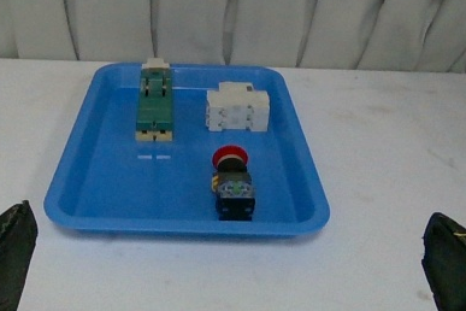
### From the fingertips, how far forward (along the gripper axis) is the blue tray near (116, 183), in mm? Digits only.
327

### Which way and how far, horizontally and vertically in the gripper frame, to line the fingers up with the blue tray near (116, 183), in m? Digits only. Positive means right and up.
(-0.075, -0.258)

